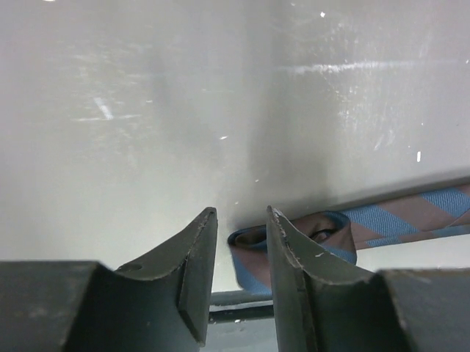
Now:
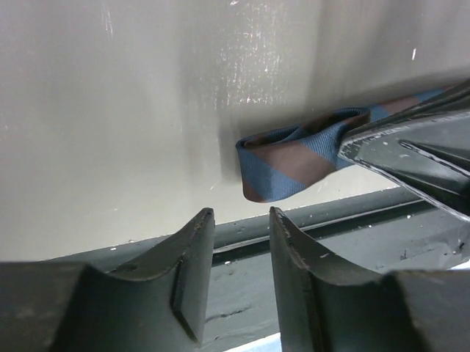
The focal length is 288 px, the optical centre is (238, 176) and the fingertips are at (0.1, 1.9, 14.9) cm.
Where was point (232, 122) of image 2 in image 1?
[228, 218]
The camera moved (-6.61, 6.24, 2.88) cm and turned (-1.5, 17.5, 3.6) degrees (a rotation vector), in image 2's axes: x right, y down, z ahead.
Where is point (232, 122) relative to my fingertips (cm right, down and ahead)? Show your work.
Match in image 1: (228, 218)
Lens distortion: small
With the camera's turn undone = (228, 218) rotated by (1.5, -17.5, -3.6) degrees = (139, 216)
Parallax in y = 216 − 122 = 94 px
Pixels from centre = 216 − 176 = 40 px
Depth = (focal length × move down − pixels from centre × move ahead) ÷ parallax = (288 × 6.24 − 40 × 2.88) ÷ 94 = (1797.12 − 115.2) ÷ 94 = 1681.92 ÷ 94 = 17.9 cm
Right of the camera = (x − centre x) × depth ÷ focal length = (232 − 238) × 17.9 ÷ 288 = -0.4 cm
Down from the camera = (y − centre y) × depth ÷ focal length = (122 − 176) × 17.9 ÷ 288 = -3.4 cm
Offset = (right, down, depth) − fingertips = (-0.4, -3.4, 17.9) − (0.1, 1.9, 14.9) = (-0.5, -5.3, 3.0) cm
Between the fingers? no
